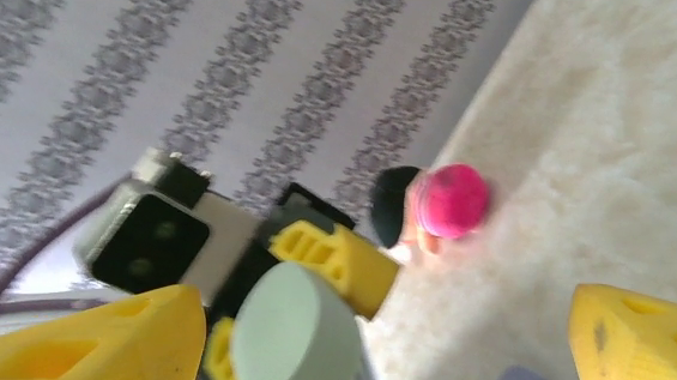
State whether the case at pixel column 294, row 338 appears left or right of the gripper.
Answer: left
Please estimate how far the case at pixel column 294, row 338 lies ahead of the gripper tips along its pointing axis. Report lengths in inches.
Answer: ~1.4 in
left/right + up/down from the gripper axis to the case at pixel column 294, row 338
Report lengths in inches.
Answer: left 1.1 in and down 1.9 in
